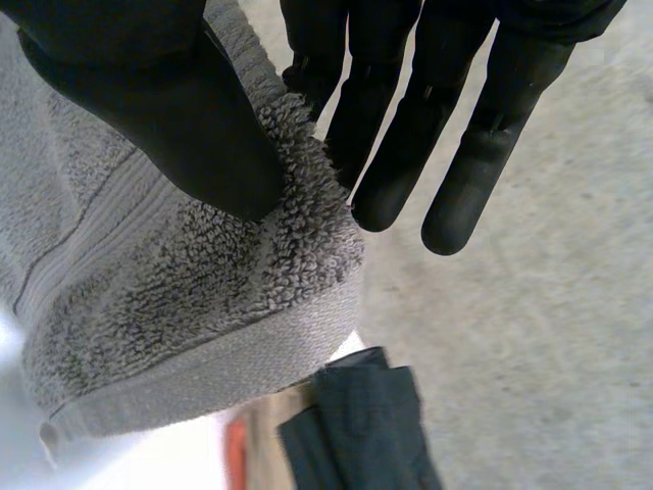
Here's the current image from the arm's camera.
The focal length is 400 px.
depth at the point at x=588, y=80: 56.7 cm
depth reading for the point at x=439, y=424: 73.6 cm
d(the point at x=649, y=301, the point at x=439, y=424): 39.3 cm
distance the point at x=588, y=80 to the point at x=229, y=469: 68.0 cm
